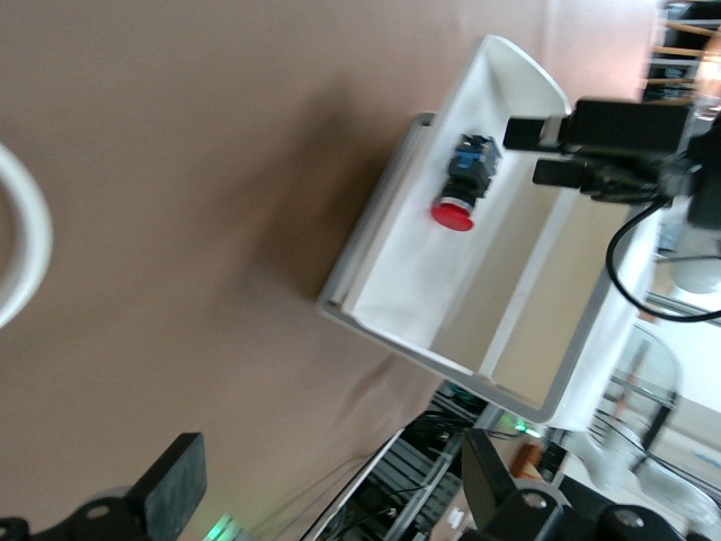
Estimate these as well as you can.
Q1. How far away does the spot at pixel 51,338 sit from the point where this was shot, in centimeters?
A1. 32.5 cm.

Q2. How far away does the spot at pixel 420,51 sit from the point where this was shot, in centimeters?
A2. 52.0 cm.

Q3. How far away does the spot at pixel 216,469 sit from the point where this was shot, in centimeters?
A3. 50.9 cm.

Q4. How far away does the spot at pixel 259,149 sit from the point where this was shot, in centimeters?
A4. 40.4 cm.

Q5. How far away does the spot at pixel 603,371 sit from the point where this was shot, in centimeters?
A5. 48.3 cm.

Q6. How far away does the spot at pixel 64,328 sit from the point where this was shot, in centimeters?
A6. 33.0 cm.

